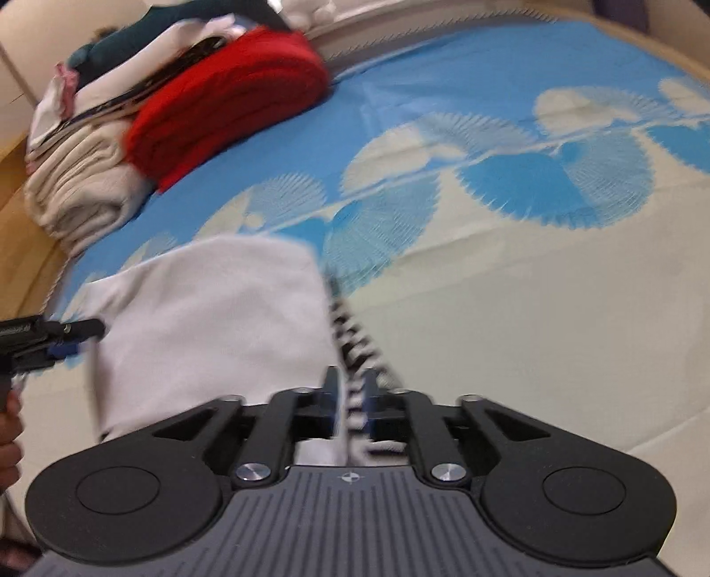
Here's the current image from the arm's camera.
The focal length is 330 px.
The nearer to the camera, of the surface at (x=562, y=212) and the surface at (x=171, y=429), is the surface at (x=171, y=429).
Of the surface at (x=512, y=77) and the surface at (x=372, y=304), the one farther from the camera is the surface at (x=512, y=77).
In camera coordinates, the surface at (x=422, y=483) has a depth of 53 mm.
The Euclidean distance from the surface at (x=561, y=220) to the surface at (x=512, y=77) measures 401 mm.
Straight-line distance, the surface at (x=372, y=304) to the surface at (x=422, y=483): 250 mm.
The range from the camera to the surface at (x=519, y=296) is 247 mm.
